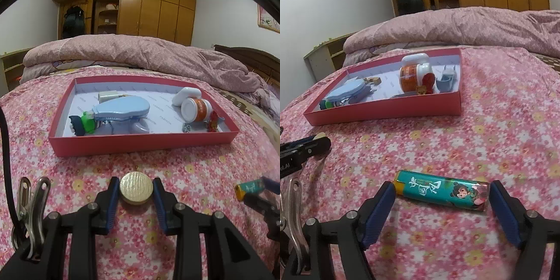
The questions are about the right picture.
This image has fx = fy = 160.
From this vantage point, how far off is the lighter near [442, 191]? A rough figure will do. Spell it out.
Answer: Eleven centimetres
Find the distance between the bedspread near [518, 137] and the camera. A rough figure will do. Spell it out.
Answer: Thirteen centimetres
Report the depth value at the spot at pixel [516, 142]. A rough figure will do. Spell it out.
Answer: Thirteen centimetres
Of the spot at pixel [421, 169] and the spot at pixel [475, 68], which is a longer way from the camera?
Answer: The spot at pixel [475, 68]
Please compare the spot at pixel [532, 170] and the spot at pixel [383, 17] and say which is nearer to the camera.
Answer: The spot at pixel [532, 170]
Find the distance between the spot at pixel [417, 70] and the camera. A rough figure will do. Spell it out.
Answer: Nineteen centimetres
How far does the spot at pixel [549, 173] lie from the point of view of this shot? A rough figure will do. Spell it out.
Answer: Ten centimetres
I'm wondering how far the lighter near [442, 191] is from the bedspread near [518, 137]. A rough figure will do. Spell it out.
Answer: Nine centimetres
